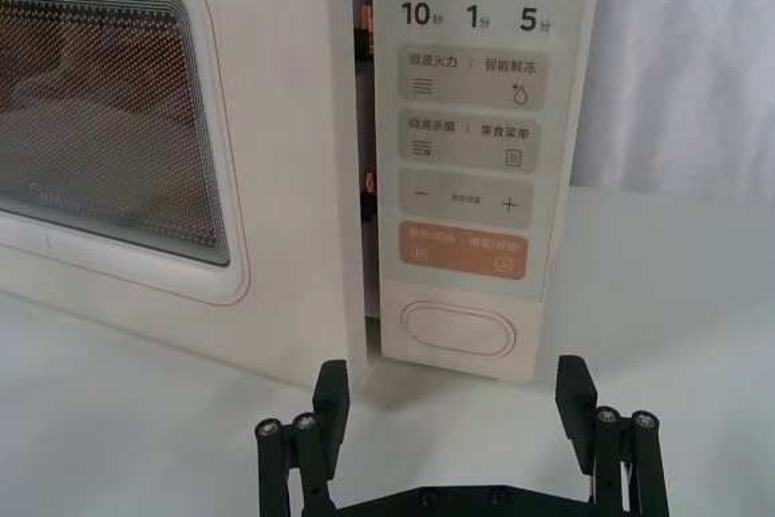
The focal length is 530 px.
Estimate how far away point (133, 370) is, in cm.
28.9
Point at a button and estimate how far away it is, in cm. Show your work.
Location: (479, 332)
Edge pixels: (402, 319), (514, 339)
Size in pixels = √((514 − 402)² + (339 − 319)²) = 114 px
Physical size ≈ 5.6 cm
Depth = focal length × physical size / size in pixels = 530 × 5.6 / 114 = 26.0 cm
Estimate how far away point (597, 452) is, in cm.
14.2
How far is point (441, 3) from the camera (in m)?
0.196
